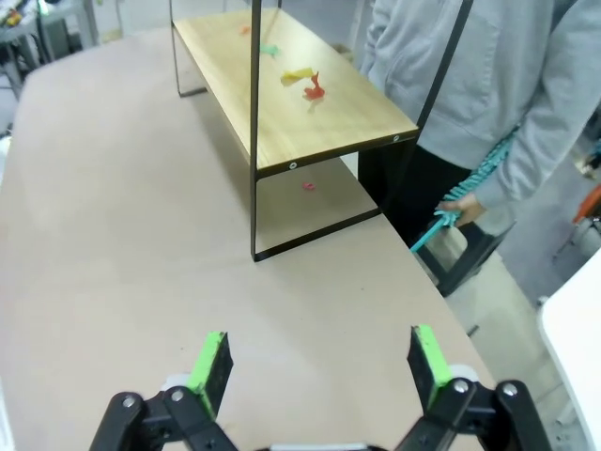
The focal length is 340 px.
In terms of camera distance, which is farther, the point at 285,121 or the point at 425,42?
the point at 425,42

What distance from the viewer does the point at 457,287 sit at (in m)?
1.292

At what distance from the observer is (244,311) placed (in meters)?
0.390

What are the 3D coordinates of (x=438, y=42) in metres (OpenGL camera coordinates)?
(0.226, 0.309, -0.456)

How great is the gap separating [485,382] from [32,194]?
0.744m

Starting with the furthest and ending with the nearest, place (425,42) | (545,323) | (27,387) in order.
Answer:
1. (425,42)
2. (545,323)
3. (27,387)

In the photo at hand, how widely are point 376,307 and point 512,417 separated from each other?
34.3 cm

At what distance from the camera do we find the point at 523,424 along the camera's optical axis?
0.068 metres

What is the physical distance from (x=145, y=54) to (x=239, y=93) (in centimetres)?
54.6

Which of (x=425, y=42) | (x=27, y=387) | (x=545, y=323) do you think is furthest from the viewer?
(x=425, y=42)

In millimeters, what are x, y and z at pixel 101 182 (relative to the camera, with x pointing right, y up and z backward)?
(-313, 81, -473)

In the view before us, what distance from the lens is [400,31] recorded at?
533 mm

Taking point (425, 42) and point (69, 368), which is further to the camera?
point (425, 42)

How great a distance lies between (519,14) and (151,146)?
62.6cm

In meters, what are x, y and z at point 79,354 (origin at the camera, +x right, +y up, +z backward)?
(-0.263, -0.145, -0.330)

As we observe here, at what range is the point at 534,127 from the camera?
0.449 m

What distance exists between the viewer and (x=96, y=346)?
34.0cm

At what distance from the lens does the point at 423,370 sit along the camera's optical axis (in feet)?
0.370

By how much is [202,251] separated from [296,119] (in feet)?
0.676

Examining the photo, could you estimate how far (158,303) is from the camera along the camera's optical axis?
382 millimetres

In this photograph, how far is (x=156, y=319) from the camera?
370 millimetres

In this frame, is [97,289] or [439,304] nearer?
[97,289]

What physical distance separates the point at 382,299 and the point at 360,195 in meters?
0.169
